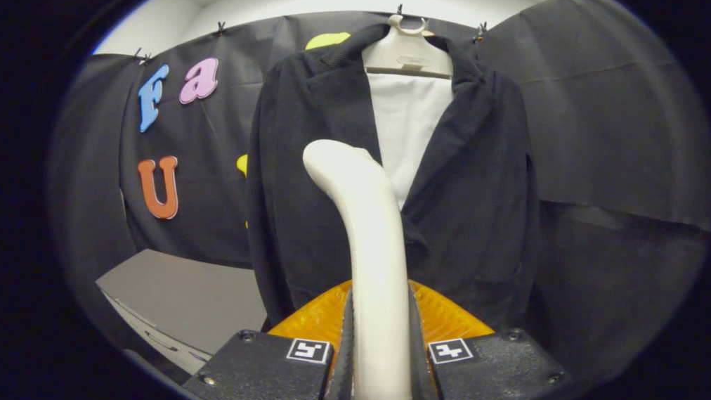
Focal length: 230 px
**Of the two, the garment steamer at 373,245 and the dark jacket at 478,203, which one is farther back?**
the dark jacket

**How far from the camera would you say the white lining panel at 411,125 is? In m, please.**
about 0.256 metres

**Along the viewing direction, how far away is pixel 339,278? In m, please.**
about 0.256 metres

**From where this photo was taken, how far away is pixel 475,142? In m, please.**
about 0.249 metres

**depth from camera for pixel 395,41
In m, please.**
about 0.255 metres

